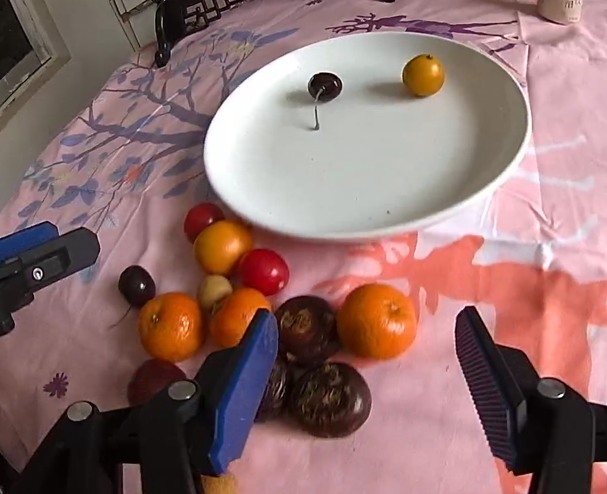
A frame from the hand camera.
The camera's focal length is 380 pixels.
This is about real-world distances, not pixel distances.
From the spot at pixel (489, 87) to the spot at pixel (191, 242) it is 26.6 cm.
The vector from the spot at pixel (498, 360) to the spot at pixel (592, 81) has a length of 34.7 cm.
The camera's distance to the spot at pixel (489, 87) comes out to 26.6 cm.
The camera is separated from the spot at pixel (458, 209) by 19.4 cm.
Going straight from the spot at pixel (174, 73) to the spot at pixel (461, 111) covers 41.1 cm.
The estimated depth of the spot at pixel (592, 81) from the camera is 26.3 cm.
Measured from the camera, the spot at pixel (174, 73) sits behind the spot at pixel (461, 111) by 21.4 cm.
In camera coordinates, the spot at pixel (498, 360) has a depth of 8.2 cm.
